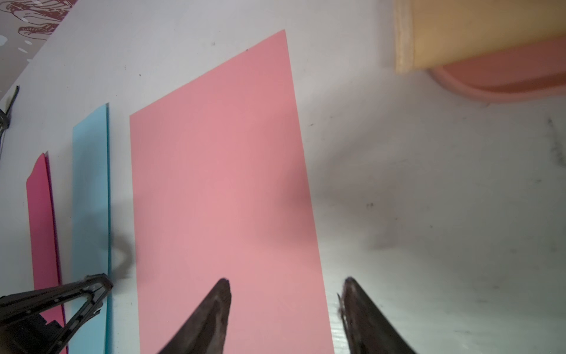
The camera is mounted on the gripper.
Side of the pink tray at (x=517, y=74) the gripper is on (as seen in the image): left
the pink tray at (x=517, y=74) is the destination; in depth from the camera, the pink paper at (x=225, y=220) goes closer
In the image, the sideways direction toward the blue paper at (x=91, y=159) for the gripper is left.
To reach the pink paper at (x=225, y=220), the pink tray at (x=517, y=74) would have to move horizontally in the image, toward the left.
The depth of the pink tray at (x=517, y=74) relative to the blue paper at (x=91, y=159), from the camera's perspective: closer.
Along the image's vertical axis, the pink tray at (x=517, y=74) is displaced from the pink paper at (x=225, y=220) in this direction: up.
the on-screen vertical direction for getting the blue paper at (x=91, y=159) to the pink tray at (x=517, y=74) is up
